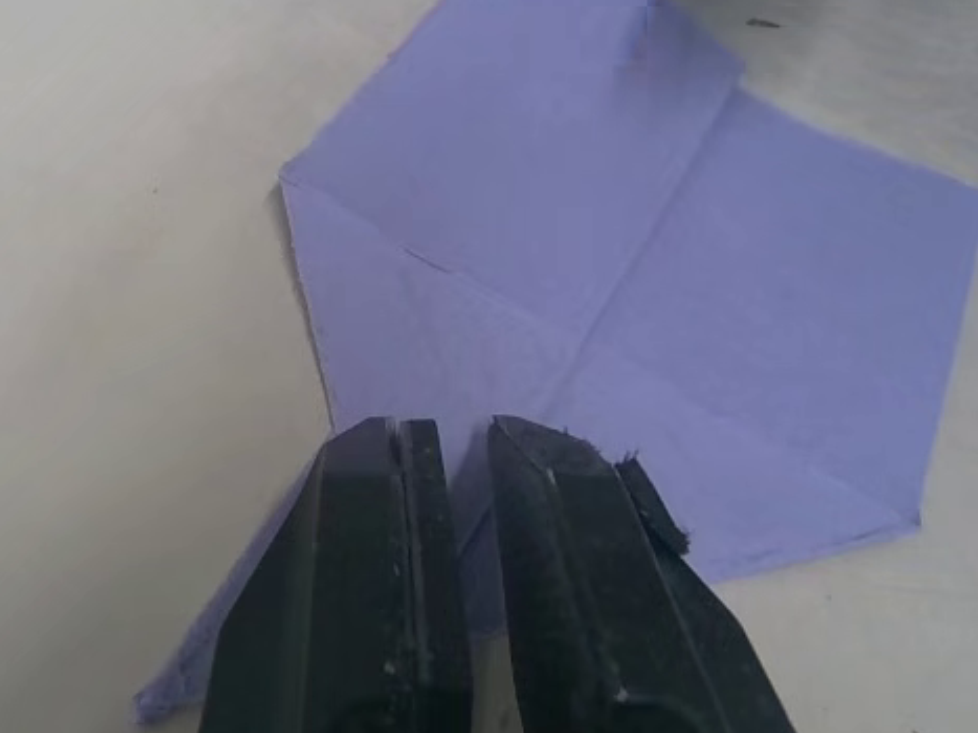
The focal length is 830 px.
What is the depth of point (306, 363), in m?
0.109
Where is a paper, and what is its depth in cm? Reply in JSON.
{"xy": [553, 227], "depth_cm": 12.4}
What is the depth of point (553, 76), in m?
0.135
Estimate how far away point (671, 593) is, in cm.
6.5
